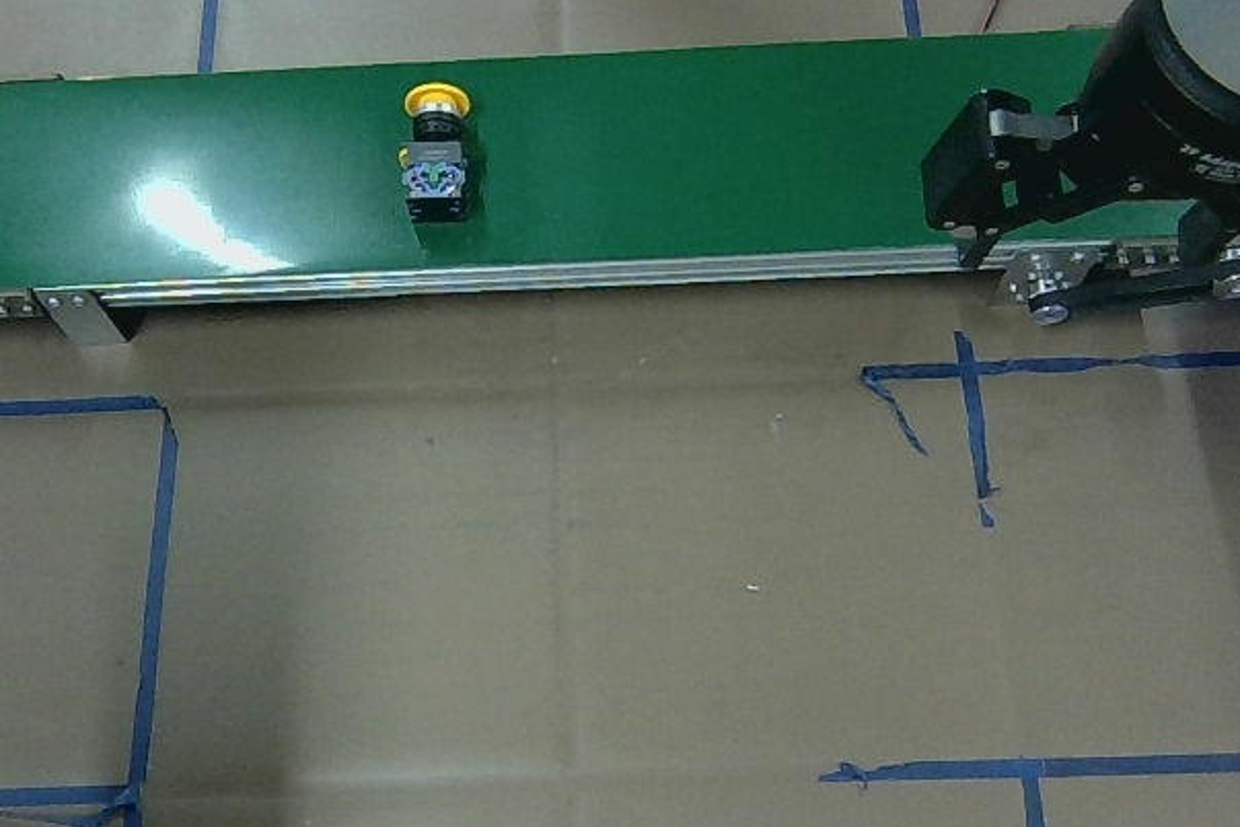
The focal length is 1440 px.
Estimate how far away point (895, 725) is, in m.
0.792
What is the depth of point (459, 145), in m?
0.854
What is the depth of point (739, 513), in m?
0.845
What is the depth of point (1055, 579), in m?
0.821
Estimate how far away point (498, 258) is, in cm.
84.7
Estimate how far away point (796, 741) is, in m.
0.790
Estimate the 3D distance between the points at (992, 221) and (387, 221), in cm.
41.2
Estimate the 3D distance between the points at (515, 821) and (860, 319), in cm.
37.1
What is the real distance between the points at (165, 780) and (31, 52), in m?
0.529
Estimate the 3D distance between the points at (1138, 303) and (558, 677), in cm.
41.2
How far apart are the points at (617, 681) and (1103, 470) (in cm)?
31.3
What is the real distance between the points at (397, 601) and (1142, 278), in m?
0.474
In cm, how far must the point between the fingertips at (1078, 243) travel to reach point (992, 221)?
7.0
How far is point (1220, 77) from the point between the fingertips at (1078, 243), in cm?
18.0
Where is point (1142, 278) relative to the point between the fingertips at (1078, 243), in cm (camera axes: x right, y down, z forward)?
13.0, -0.8, 24.4
